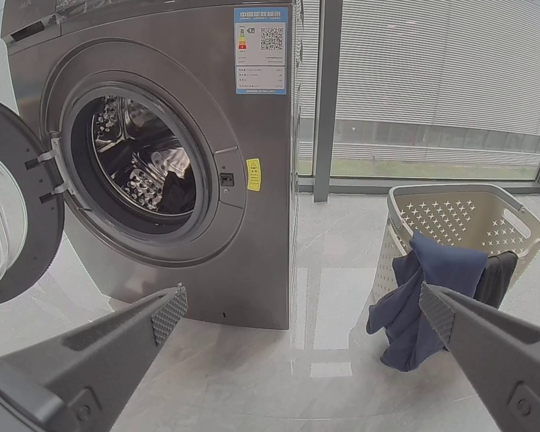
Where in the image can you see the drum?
(141, 155)

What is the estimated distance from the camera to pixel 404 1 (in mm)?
678

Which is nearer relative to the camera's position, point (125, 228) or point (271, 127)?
point (271, 127)

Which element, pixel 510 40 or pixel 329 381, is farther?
pixel 510 40

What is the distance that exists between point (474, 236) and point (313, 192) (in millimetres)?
682

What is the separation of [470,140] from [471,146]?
0.127 feet

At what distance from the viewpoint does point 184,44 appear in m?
0.267

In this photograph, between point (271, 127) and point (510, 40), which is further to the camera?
point (510, 40)

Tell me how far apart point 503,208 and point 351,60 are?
0.803m

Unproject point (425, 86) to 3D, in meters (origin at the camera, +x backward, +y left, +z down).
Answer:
(-0.889, -0.702, -0.566)

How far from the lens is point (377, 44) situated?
0.814 metres

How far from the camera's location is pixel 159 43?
0.270 metres

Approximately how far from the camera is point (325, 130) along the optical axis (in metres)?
0.935

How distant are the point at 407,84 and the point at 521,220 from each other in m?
0.756

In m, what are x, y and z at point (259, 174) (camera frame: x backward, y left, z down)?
(-0.368, 0.016, -0.062)

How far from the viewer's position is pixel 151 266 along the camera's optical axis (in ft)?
1.820

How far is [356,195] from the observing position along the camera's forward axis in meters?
1.178

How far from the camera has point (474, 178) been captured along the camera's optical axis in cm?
114.5
